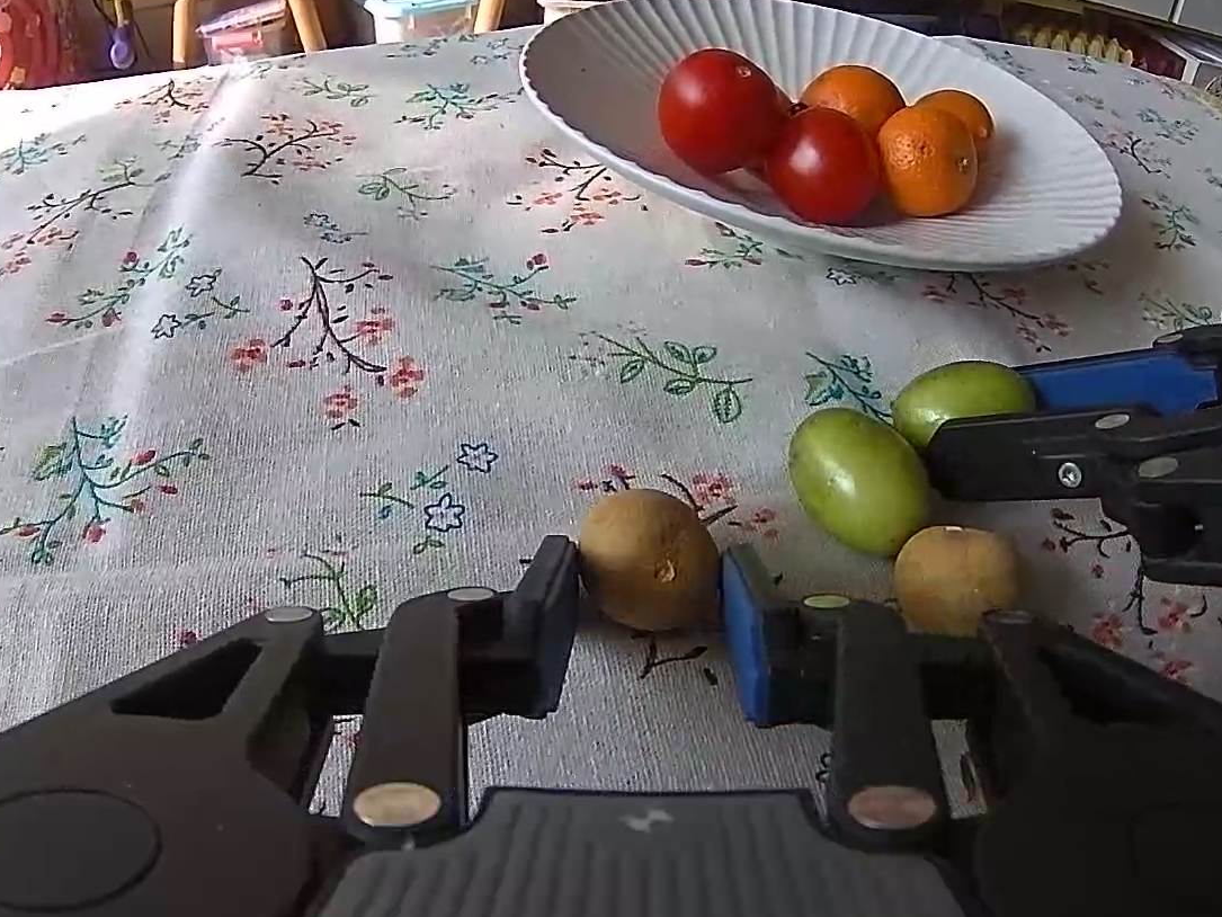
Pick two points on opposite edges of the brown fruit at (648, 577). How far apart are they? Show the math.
Physical span ~ 2.6 cm
Edge pixels: (648, 489), (648, 632)
Span in the image = 632 - 489 = 143 px
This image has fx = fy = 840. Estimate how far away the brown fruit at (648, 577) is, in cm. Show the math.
Distance from the camera = focal length * physical span / span in the image = 840 * 2.6 / 143 = 15.3 cm
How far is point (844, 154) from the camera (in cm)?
24.5
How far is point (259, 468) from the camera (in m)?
0.178
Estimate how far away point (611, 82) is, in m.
0.281
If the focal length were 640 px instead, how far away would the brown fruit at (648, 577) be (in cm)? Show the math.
Distance from the camera = focal length * physical span / span in the image = 640 * 2.6 / 143 = 11.6 cm
